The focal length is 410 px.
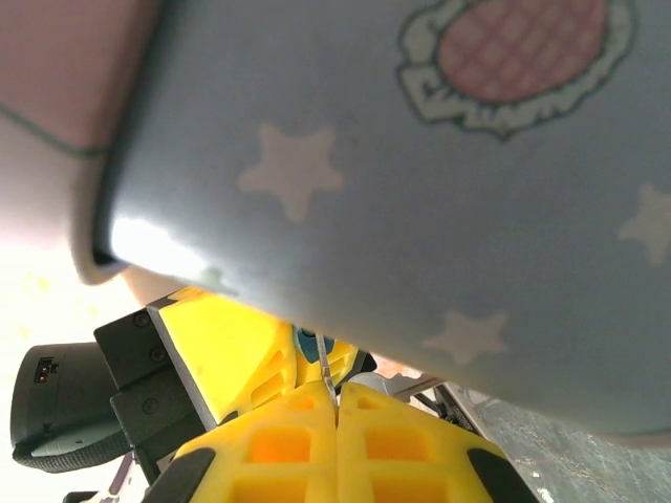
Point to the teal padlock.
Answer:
(305, 341)

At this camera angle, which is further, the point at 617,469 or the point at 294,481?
the point at 617,469

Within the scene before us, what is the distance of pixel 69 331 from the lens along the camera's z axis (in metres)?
0.714

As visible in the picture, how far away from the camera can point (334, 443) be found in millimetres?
65

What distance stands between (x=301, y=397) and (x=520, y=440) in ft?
0.996

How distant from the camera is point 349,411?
0.249ft

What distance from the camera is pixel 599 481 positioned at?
22.0 centimetres

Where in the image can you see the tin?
(419, 189)

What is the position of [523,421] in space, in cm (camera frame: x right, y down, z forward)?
(13.6, 12.9, 30.1)

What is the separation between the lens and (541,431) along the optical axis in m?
0.274

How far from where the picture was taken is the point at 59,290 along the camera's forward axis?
27.53 inches

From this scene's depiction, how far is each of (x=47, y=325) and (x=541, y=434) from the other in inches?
30.60

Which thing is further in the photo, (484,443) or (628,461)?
(628,461)

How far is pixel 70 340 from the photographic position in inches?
28.22

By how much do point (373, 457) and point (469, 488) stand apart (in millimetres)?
19

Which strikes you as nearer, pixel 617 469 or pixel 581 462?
pixel 617 469

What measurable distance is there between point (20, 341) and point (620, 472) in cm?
86.2

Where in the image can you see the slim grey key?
(326, 368)

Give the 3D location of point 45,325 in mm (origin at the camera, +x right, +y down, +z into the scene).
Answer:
(-512, 135, 707)

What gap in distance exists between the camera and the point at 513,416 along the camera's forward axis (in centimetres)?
32.0
